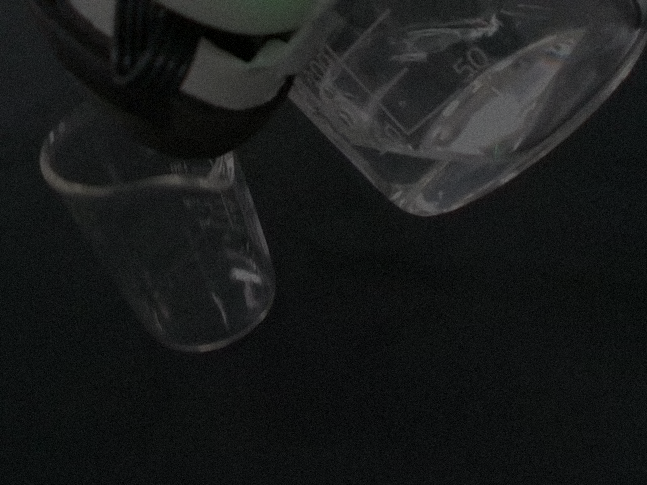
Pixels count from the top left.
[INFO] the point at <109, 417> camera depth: 25 cm
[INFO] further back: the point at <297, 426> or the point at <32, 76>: the point at <32, 76>
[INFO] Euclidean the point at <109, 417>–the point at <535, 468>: 17 cm
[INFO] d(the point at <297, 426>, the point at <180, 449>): 5 cm
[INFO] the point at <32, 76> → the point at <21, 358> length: 27 cm
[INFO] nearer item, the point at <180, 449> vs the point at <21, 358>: the point at <180, 449>
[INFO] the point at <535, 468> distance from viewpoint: 22 cm
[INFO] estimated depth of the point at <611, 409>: 23 cm
